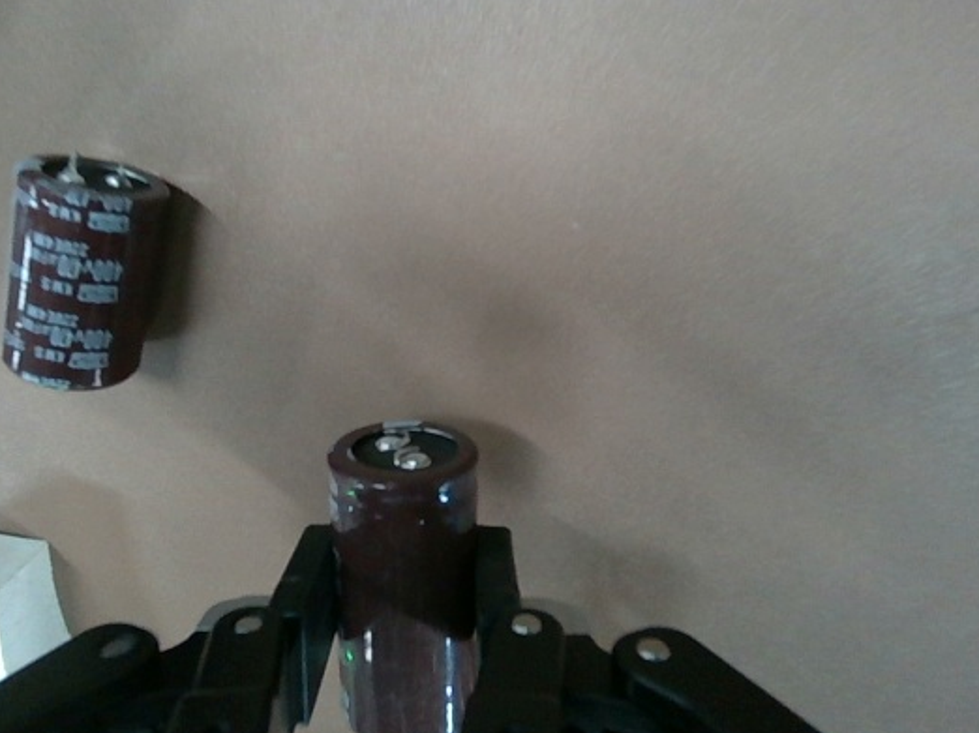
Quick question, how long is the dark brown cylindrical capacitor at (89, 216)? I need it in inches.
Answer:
2.0 inches
